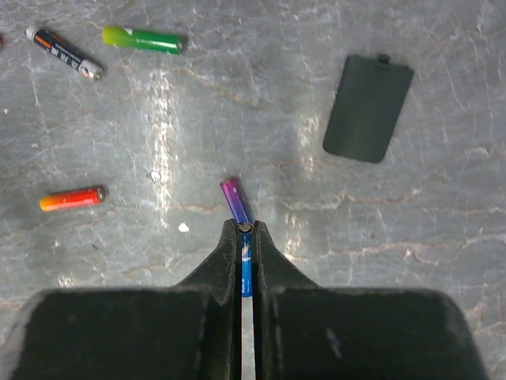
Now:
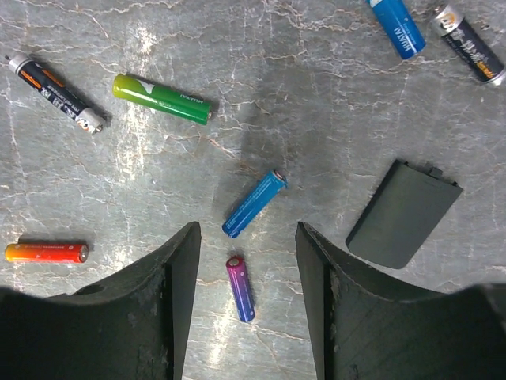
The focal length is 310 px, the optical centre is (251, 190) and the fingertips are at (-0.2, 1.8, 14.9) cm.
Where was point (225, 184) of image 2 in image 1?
[206, 109]
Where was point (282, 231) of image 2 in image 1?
[264, 146]
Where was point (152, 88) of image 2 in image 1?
[132, 30]
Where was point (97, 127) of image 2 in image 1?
[96, 73]
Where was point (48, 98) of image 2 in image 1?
[57, 55]
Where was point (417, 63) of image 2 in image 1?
out of view
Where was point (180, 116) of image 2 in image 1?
[157, 50]
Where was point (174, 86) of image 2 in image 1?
[150, 30]
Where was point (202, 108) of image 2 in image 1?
[172, 39]
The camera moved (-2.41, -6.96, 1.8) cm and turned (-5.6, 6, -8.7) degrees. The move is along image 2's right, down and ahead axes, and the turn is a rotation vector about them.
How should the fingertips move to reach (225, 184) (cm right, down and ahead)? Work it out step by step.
Match in image 1: (206, 109)
Lens distortion: small
Corrected for the turn = (206, 109) rotated by (5.6, -6, 8.7) degrees = (186, 65)
Shift in y = 65 - 184 = -119 px
Pixels from centre = 65 - 190 = -125 px
Depth = (focal length * move down - pixels from centre * move ahead) / shift = (310 * (-6.96) - (-125) * 1.8) / (-119) = (-2157.6 - (-225)) / (-119) = -1932.6 / (-119) = 16.2 cm
Right of the camera = (x - centre x) * depth / focal length = (225 - 251) * 16.2 / 310 = -1.4 cm
Down from the camera = (y - centre y) * depth / focal length = (184 - 190) * 16.2 / 310 = -0.3 cm
Offset = (right, down, depth) - fingertips = (-1.4, -0.3, 16.2) - (-0.2, 1.8, 14.9) = (-1.2, -2.1, 1.3) cm
Would the fingertips close on that exact spot? no
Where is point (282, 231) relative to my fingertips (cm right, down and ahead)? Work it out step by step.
Match in image 1: (264, 146)
Lens distortion: small
Corrected for the turn = (264, 146) rotated by (5.6, -6, 8.7) degrees = (241, 115)
Shift in y = 115 - 231 = -116 px
Pixels from centre = 115 - 190 = -75 px
Depth = (focal length * move down - pixels from centre * move ahead) / shift = (310 * (-6.96) - (-75) * 1.8) / (-116) = (-2157.6 - (-135)) / (-116) = -2022.6 / (-116) = 17.4 cm
Right of the camera = (x - centre x) * depth / focal length = (282 - 251) * 17.4 / 310 = 1.7 cm
Down from the camera = (y - centre y) * depth / focal length = (231 - 190) * 17.4 / 310 = 2.3 cm
Offset = (right, down, depth) - fingertips = (1.7, 2.3, 17.4) - (-0.2, 1.8, 14.9) = (1.9, 0.5, 2.5) cm
Would the fingertips close on that exact spot? no
